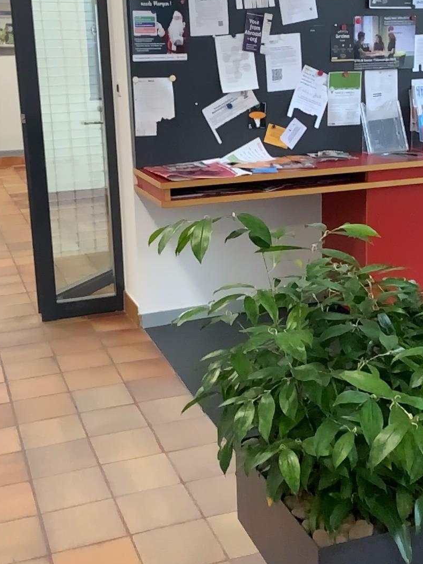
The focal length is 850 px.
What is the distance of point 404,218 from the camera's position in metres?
4.53

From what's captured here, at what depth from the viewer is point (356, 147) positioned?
4.73m

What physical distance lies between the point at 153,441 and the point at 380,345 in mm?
1645

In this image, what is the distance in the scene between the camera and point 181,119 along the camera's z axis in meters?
4.48

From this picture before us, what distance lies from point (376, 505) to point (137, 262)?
3.05m

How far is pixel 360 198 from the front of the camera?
14.8 feet

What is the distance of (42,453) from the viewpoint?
10.9 ft

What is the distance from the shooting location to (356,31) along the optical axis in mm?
4635

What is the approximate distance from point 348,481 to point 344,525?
0.11m

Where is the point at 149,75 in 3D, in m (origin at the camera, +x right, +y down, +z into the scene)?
(-0.32, -1.07, 4.37)

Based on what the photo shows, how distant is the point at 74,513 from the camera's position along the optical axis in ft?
9.49

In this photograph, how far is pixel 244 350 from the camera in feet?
6.25

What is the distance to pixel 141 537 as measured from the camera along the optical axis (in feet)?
8.99

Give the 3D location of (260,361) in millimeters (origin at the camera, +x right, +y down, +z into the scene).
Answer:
(111, 177, 1895)

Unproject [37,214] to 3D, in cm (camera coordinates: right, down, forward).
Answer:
(-96, -37, 473)
